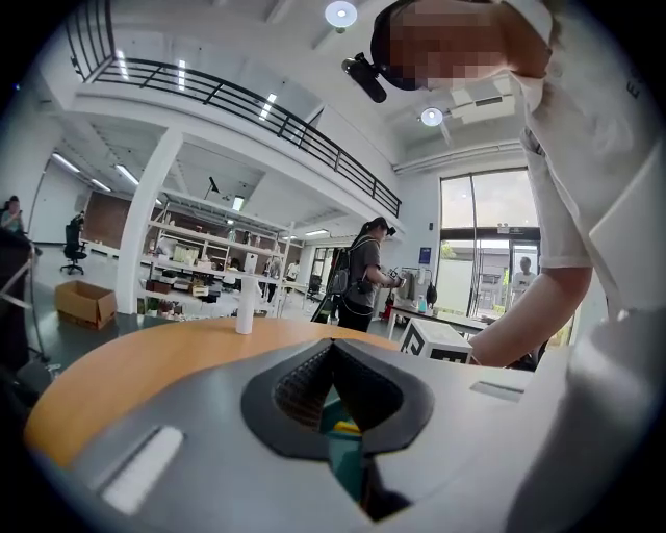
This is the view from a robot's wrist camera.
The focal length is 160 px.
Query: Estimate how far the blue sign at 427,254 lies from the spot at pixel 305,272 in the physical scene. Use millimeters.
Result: That's roughly 4301 mm.
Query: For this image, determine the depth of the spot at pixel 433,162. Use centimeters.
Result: It's roughly 357.6 cm from the lens.
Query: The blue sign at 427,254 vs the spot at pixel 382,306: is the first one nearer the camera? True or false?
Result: True.
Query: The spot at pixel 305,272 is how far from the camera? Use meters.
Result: Depth: 6.113 m.
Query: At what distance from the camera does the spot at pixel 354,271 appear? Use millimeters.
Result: Estimated at 1237 mm.
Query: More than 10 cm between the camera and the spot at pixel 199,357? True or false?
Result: True.
